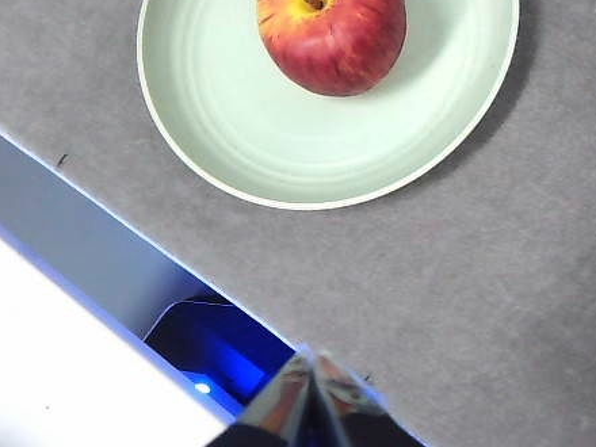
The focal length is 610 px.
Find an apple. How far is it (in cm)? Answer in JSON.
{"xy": [331, 0], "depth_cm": 26.7}
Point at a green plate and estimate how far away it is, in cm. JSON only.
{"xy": [279, 144], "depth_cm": 33.2}
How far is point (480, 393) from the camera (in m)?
0.296
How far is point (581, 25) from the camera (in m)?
0.313
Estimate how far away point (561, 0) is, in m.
0.318
